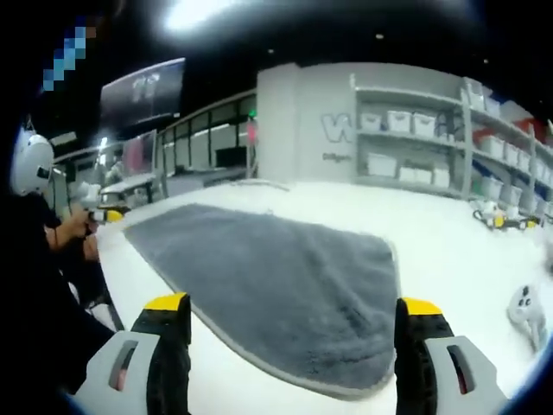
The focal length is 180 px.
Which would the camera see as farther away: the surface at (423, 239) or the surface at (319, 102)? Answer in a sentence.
It would be the surface at (319, 102).
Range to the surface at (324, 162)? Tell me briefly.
280 centimeters from the camera.
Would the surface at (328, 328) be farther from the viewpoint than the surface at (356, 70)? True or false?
false
